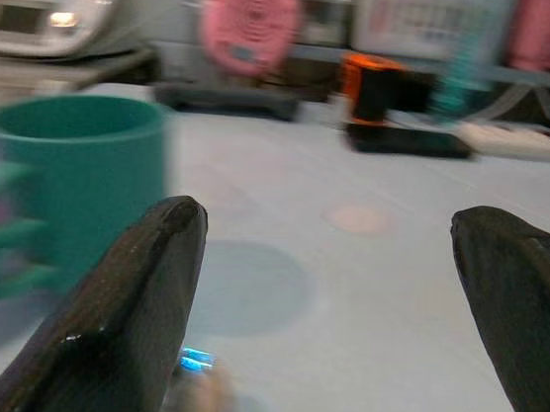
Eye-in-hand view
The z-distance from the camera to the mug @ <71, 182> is 0.163 m.
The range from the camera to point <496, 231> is 0.080 m.
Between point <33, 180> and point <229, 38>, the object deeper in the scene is point <229, 38>.
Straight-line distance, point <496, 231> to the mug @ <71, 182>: 0.152 m.
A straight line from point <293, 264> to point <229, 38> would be 0.406 m long.
